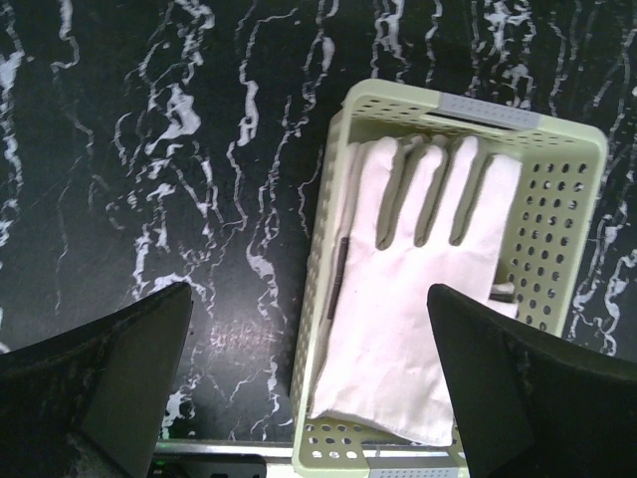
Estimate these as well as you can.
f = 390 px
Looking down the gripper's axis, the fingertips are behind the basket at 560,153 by 18.4 cm.
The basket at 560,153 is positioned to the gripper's right.
